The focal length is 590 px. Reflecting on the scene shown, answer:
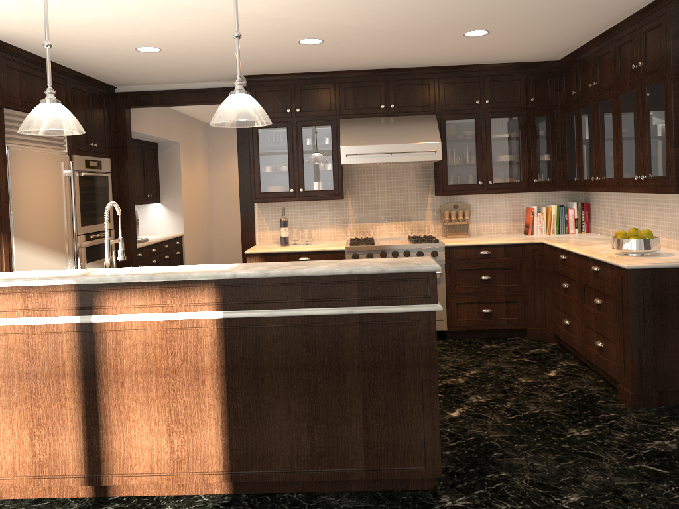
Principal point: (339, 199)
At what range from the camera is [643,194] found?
469cm

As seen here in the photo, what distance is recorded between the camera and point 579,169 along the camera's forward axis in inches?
206

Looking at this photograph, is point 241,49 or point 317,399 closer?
point 317,399

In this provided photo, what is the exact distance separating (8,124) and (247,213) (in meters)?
2.43

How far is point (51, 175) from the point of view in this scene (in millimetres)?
4746

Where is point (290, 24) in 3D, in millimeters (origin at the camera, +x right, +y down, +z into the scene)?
(-333, -1195, 3996)

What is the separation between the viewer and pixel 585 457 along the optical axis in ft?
10.1

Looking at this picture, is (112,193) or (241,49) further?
(112,193)

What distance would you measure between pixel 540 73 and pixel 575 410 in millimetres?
3232

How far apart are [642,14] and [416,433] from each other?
3.17 m

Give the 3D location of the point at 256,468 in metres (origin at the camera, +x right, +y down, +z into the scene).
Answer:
(-0.39, 1.27, 2.76)

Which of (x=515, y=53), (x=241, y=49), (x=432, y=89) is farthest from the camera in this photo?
(x=432, y=89)

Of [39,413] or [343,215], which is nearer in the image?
[39,413]

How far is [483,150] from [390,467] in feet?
11.8

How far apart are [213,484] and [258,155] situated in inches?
135

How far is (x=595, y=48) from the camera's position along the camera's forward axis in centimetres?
478

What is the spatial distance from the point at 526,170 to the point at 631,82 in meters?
1.60

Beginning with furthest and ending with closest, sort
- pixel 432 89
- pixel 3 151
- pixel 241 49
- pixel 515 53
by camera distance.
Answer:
pixel 432 89
pixel 515 53
pixel 241 49
pixel 3 151

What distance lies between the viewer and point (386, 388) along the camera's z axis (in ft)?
8.97

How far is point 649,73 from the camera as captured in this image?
12.9ft

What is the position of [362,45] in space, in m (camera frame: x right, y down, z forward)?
(0.18, -1.23, 4.69)

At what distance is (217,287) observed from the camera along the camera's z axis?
274cm

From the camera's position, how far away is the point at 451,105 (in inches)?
223
